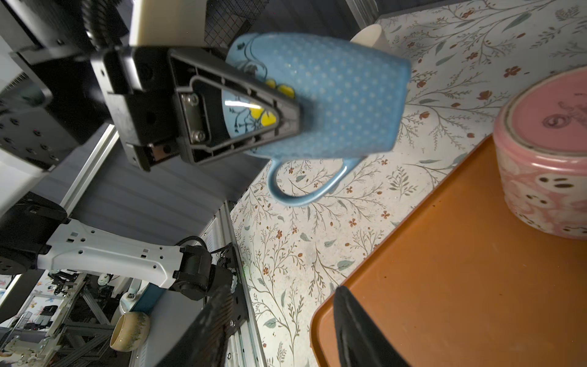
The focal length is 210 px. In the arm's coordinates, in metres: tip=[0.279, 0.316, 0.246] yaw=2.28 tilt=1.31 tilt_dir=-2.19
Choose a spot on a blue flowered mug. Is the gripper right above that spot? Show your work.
Blue flowered mug: pixel (334, 95)
Going straight down, the gripper lands at: (423, 346)
Offset right in the image ≈ 0.056 m (as if seen from straight overhead; perspective puts the point's pixel left of the landing spot)
Offset up in the image ≈ 0.079 m
Image right, in the arm's axes = (cos(yaw), sin(yaw)) = (cos(2.28), sin(2.28)) = (-0.651, 0.759)
Image up, in the arm's axes = (-sin(yaw), cos(yaw)) = (-0.759, -0.651)
Move = offset right × image right + offset up × image up = 0.056 × (-0.651, 0.759) + 0.079 × (-0.759, -0.651) = (-0.096, -0.009) m
Goal = tip + move = (0.279, 0.316) + (-0.096, -0.009) = (0.183, 0.307) m
Length of the move = √((-0.096)² + (-0.009)²) = 0.096 m
Lined up (within 0.02 m)? 0.096 ≥ 0.02, so no
